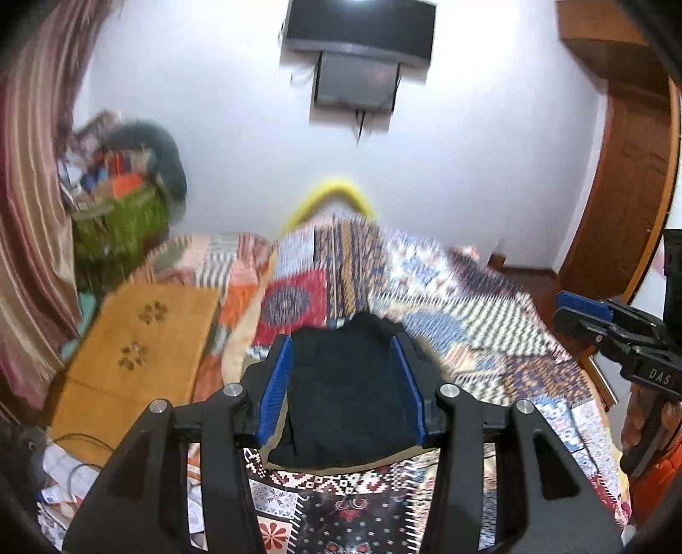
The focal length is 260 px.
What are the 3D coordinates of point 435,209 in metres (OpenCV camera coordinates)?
(0.573, -0.408, 1.519)

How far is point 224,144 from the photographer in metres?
1.16

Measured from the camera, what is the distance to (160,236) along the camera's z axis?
1.21m

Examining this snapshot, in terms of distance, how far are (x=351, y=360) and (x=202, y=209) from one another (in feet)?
4.51

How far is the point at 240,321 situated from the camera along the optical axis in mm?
610

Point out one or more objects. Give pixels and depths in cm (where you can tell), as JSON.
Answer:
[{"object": "wooden door", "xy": [617, 191]}, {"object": "patchwork quilt", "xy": [489, 323], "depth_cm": 53.0}, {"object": "wooden lap table", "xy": [141, 341], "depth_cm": 43.9}, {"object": "screen", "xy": [358, 25]}, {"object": "black pants", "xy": [345, 404], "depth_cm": 30.4}]

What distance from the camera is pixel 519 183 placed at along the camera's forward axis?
4.728ft

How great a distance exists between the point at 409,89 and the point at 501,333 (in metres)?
1.26

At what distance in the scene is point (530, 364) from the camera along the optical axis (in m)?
0.43

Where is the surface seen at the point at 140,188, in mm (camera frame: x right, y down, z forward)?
(-1007, -431, 969)

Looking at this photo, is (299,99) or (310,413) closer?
(310,413)

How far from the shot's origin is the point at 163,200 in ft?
3.95

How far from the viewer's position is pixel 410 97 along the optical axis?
1123 mm

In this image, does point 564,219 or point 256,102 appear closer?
point 256,102

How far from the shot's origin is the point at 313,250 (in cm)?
67.1

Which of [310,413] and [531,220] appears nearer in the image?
[310,413]

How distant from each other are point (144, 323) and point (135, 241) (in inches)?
30.17

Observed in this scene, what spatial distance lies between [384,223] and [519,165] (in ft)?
3.46
